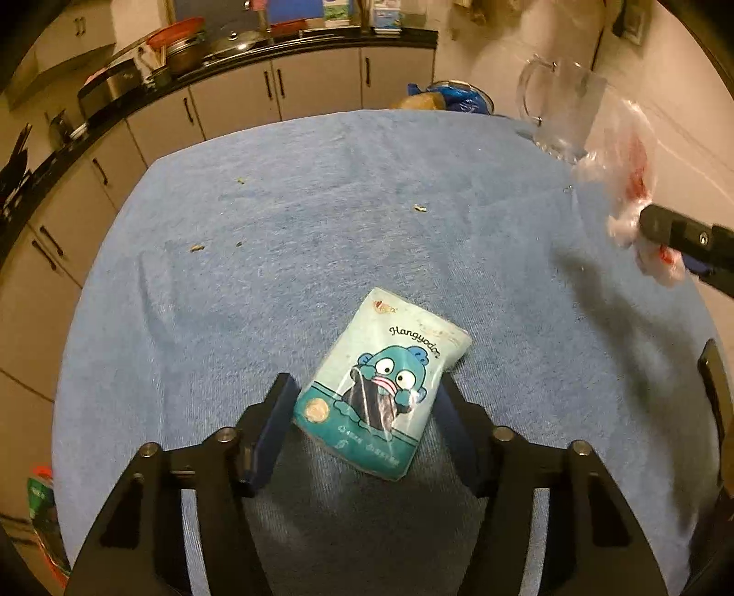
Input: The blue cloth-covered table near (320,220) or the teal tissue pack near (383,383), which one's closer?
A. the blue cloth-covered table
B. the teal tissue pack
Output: B
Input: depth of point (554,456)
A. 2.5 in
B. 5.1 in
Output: A
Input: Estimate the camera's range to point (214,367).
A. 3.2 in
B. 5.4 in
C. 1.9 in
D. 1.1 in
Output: B
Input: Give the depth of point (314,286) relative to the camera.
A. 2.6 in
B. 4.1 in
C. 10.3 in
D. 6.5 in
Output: D
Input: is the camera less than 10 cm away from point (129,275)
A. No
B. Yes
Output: A
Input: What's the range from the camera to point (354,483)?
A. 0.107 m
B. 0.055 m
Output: A
